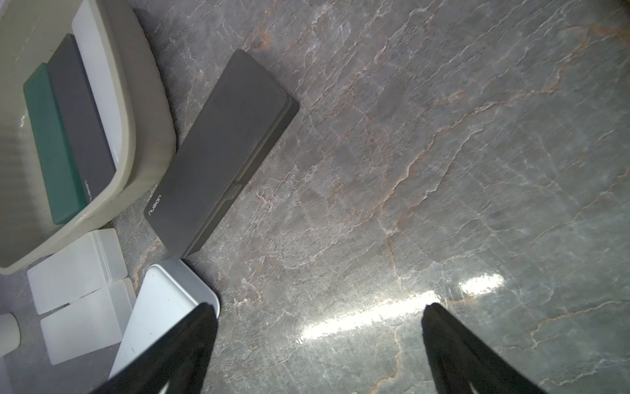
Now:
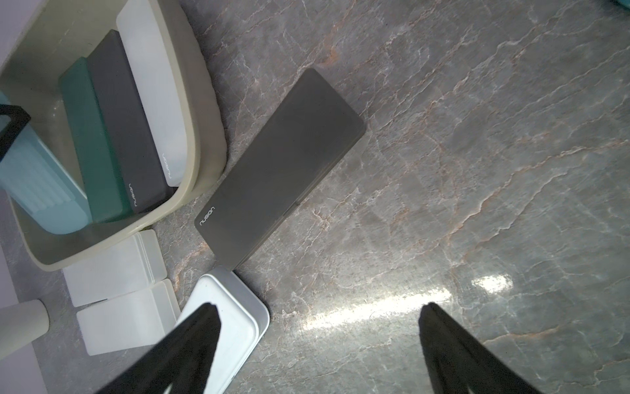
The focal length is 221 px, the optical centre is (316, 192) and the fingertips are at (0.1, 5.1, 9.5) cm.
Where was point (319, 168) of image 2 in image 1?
[252, 145]
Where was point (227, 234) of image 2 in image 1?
[175, 222]
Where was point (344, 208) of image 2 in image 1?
[285, 187]
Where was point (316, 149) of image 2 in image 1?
[248, 126]
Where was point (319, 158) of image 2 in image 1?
[251, 135]
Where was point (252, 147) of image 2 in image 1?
[192, 131]
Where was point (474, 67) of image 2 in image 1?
[391, 36]
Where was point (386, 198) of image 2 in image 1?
[322, 172]
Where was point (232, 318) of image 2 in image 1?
[178, 307]
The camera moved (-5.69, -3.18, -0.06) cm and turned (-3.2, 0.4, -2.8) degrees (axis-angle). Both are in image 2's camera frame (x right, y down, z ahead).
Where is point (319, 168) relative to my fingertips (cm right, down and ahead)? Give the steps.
Match in image 1: (252, 145)
Lens distortion: small
Without the rotation = (252, 145) rotated by (3.2, -0.4, 2.8) degrees = (252, 129)
Disparity in x = 252 − 319 = -67 px
Pixels from centre = 252 − 316 = -64 px
Depth = (focal length × move right − pixels from centre × move ahead) / disparity = (221 × (-5.69) − (-64) × (-0.06)) / (-67) = (-1257.49 − 3.84) / (-67) = -1261.33 / (-67) = 18.8 cm
Right of the camera = (x − centre x) × depth / focal length = (319 − 316) × 18.8 / 221 = 0.3 cm
Down from the camera = (y − centre y) × depth / focal length = (168 − 192) × 18.8 / 221 = -2.0 cm
From the fingertips = (right, down, depth) − fingertips = (0.3, -2.0, 18.8) − (0.1, 5.1, 9.5) = (0.2, -7.1, 9.3) cm
Would closing now pinch that exact spot? no
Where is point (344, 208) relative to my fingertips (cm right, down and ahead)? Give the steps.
Match in image 1: (285, 187)
Lens distortion: small
Without the rotation = (285, 187) rotated by (3.2, -0.4, 2.8) degrees = (284, 173)
Disparity in x = 284 − 344 = -60 px
Pixels from centre = 284 − 316 = -32 px
Depth = (focal length × move right − pixels from centre × move ahead) / disparity = (221 × (-5.69) − (-32) × (-0.06)) / (-60) = (-1257.49 − 1.92) / (-60) = -1259.41 / (-60) = 21.0 cm
Right of the camera = (x − centre x) × depth / focal length = (344 − 316) × 21.0 / 221 = 2.7 cm
Down from the camera = (y − centre y) × depth / focal length = (208 − 192) × 21.0 / 221 = 1.5 cm
From the fingertips = (right, down, depth) − fingertips = (2.7, 1.5, 21.0) − (0.1, 5.1, 9.5) = (2.6, -3.6, 11.5) cm
Would closing now pinch that exact spot? no
